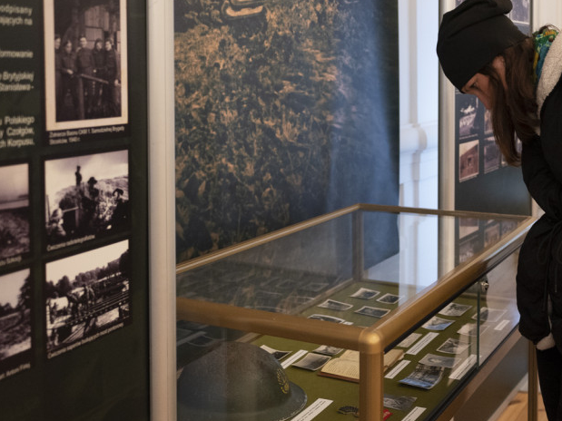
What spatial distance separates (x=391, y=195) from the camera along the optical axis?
10.1 ft

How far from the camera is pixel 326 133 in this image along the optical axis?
2670mm

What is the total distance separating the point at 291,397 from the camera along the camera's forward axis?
1.75 metres

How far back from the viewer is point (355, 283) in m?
2.06

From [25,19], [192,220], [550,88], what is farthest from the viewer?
[192,220]

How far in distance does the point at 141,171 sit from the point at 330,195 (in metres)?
1.30

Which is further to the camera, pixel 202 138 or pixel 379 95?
pixel 379 95

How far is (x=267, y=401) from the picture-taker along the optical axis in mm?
1746

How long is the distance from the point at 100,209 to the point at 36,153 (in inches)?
5.7

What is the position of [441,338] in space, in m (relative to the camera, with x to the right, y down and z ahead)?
(0.36, 0.29, 1.91)

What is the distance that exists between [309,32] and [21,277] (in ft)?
4.77

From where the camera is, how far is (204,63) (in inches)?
83.8

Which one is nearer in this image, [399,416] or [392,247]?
[399,416]

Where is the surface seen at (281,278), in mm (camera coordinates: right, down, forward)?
(2, 159, 2038)

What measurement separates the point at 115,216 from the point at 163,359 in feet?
0.91

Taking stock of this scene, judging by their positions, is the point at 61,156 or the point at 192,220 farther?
the point at 192,220

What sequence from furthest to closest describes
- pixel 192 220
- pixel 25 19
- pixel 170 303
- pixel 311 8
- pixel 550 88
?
pixel 311 8 → pixel 192 220 → pixel 550 88 → pixel 170 303 → pixel 25 19

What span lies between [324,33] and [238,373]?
49.9 inches

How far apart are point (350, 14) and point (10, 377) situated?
1.78 meters

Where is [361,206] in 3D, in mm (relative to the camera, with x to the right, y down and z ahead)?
(261, -13, 2787)

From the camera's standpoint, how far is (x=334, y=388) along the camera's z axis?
1.65 metres

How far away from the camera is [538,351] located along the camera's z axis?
6.66ft

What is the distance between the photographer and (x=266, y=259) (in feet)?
7.01
